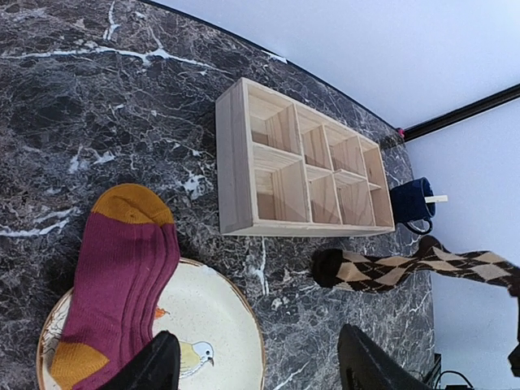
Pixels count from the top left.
Operator: If the two vertical halves of the frame changed places, would the knitted argyle sock located at (128,255) be found to the right of the centre line?
Robot: yes
Operator: If you stood opposite the camera facing the lens, which side is the knitted argyle sock located at (128,255) on, right or left?
Robot: right
